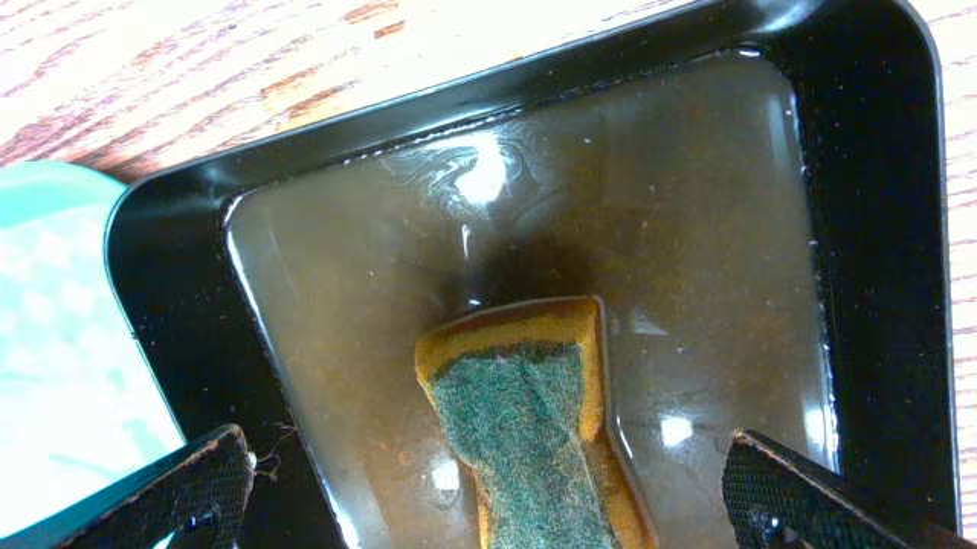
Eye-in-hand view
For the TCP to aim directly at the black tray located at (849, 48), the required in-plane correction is 7.7 cm right and 7.1 cm up.
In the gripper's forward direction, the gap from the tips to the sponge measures 3.1 cm.
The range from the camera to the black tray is 10.4 cm.
